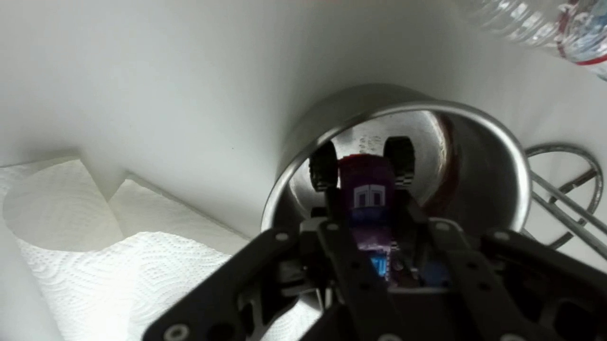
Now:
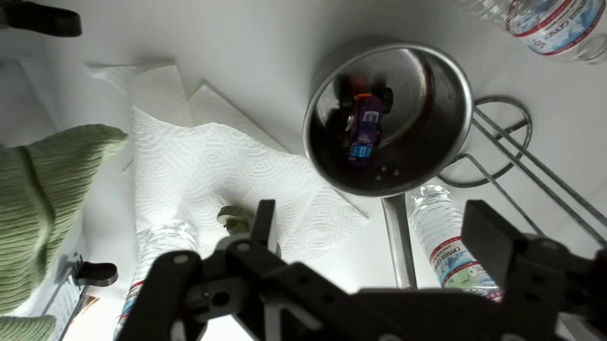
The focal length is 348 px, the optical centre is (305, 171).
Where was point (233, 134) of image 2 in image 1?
[176, 241]
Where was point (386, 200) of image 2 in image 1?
hidden
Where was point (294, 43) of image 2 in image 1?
[246, 108]
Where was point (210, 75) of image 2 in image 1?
[135, 163]
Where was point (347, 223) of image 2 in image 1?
hidden
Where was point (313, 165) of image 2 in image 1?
hidden
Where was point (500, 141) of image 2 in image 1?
[556, 204]
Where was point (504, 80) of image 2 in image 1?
[559, 122]
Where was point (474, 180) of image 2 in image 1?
hidden
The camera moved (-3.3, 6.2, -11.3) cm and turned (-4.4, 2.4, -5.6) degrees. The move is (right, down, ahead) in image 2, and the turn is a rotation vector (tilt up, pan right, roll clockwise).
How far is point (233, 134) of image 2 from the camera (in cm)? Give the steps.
Same point in image 1: (176, 241)
Lens distortion: small
Corrected for the turn = (176, 241) rotated by (4.4, -2.4, 5.6) degrees = (156, 201)
Parallax in x = 156 - 233 = -77 px
Pixels from centre = 156 - 305 = -149 px
Depth = (focal length × move right - pixels from centre × move ahead) / parallax = (348 × (-3.3) - (-149) × (-11.3)) / (-77) = (-1148.4 - 1683.7) / (-77) = -2832.1 / (-77) = 36.8 cm
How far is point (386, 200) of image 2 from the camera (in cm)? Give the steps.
Same point in image 1: hidden, so can't triangulate
Estimated depth ≈ 38.9 cm
